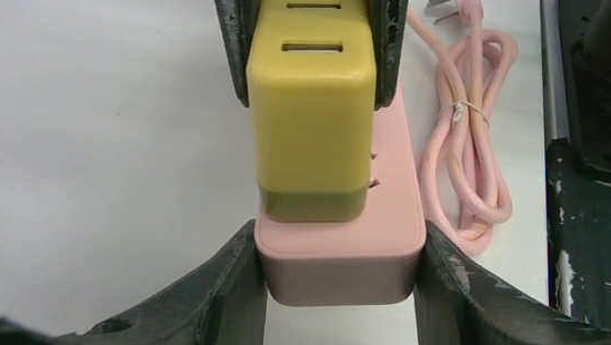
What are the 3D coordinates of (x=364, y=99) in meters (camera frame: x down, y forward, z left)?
(-0.014, 0.094, -0.012)

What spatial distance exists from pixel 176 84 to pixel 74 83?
5.7cm

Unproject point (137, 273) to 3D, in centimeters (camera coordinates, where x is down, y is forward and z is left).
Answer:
(4.4, 21.4, 7.2)

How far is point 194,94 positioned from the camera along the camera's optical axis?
0.936 feet

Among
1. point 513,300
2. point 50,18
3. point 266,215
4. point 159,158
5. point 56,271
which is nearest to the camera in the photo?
point 513,300

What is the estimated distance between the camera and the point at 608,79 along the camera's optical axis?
0.910 feet

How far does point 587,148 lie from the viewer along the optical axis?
253mm

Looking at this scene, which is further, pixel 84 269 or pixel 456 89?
pixel 456 89

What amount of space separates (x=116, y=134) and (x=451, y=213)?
0.591ft

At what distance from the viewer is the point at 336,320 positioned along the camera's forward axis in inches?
7.95

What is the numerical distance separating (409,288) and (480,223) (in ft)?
0.384

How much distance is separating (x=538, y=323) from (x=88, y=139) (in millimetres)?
246

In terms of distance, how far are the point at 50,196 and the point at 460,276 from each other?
0.209m

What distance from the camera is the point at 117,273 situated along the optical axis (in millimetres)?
214

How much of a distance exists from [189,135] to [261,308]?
16.2cm

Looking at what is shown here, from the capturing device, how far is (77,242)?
0.224 metres

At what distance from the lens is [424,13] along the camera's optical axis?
343 mm

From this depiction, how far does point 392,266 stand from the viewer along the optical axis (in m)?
0.116

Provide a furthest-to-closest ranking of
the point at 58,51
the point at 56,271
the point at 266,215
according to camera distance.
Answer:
1. the point at 58,51
2. the point at 56,271
3. the point at 266,215

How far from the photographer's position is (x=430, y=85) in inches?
11.59

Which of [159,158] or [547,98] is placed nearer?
[159,158]

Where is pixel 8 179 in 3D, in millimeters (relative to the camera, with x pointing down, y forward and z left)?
(3, 245, 143)
